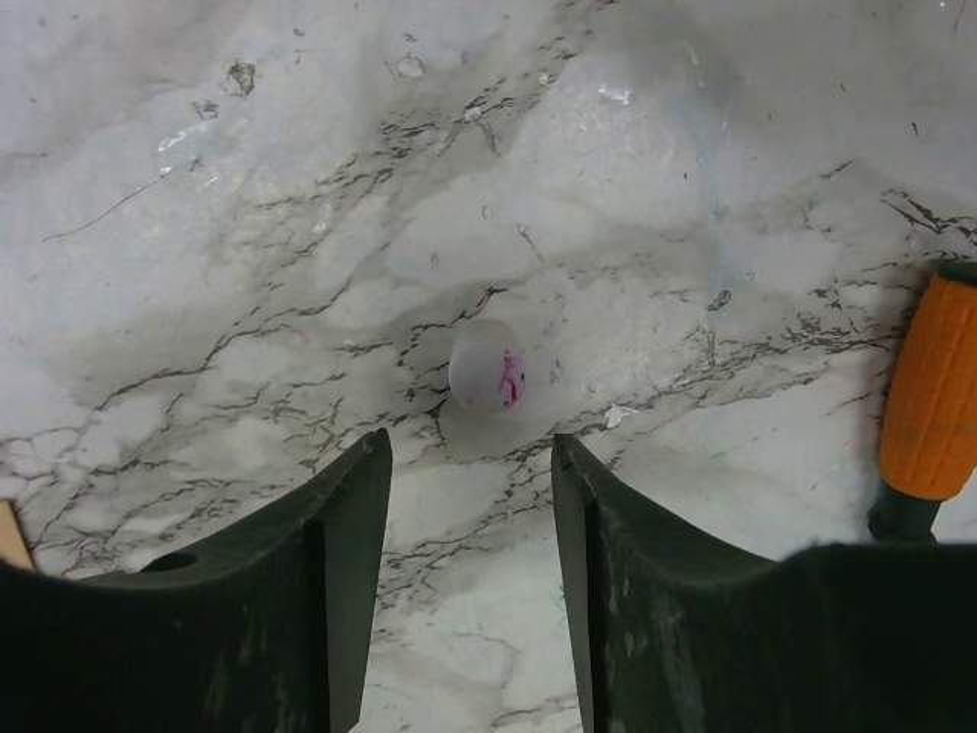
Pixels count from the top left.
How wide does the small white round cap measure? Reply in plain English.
Measured across, the small white round cap comes to 0.020 m.
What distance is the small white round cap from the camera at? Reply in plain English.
The image puts the small white round cap at a depth of 0.152 m.
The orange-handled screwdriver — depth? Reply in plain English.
The camera sees the orange-handled screwdriver at a depth of 0.157 m.
